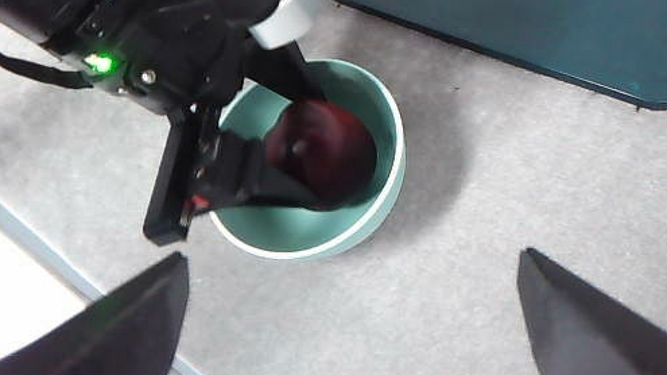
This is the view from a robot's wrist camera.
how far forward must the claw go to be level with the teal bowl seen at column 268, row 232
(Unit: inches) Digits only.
7.4

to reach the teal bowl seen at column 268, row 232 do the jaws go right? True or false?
False

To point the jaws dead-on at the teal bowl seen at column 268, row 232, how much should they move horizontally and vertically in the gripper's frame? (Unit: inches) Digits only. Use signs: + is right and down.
[-1.9, 4.2]

